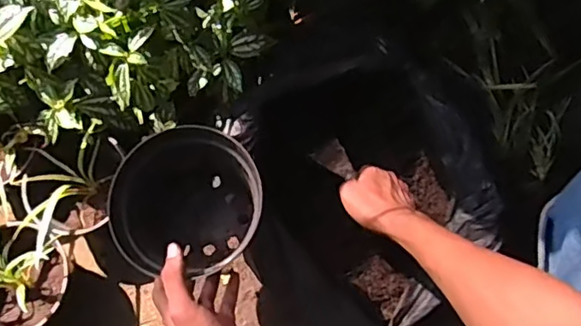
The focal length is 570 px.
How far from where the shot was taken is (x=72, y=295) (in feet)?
2.500

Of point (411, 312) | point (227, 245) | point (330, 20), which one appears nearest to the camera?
point (227, 245)

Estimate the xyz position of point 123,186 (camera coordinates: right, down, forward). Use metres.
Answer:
(-0.165, 0.023, 0.555)

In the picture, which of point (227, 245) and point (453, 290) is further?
point (227, 245)

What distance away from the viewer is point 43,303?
2.349 ft

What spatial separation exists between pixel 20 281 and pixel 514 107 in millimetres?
699

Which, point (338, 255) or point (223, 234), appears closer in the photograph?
point (223, 234)

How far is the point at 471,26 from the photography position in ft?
2.716

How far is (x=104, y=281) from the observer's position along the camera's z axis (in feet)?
2.501

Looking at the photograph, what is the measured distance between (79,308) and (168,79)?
0.334m

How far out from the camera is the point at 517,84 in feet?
2.662

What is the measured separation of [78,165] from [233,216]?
0.232 m

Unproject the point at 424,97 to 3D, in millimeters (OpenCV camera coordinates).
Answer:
(168, -82, 717)

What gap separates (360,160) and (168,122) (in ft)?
0.880

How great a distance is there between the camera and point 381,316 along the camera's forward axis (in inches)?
28.70

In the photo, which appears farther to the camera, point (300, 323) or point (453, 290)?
point (300, 323)

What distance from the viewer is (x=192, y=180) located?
635mm

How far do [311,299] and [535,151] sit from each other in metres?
0.377

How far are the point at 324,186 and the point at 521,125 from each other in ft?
0.977

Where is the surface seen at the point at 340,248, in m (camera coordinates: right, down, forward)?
(0.064, 0.110, 0.750)

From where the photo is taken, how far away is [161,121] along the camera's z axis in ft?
2.371

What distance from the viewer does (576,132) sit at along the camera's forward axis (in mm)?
737

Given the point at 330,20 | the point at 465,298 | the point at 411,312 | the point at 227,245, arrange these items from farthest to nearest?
1. the point at 330,20
2. the point at 411,312
3. the point at 227,245
4. the point at 465,298
